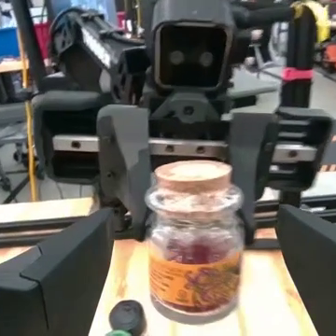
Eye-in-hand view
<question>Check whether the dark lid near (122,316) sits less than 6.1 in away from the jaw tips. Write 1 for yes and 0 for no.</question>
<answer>0</answer>
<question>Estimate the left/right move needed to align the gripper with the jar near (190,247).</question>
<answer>0.1 in left</answer>
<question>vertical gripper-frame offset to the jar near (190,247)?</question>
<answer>0.3 in down</answer>
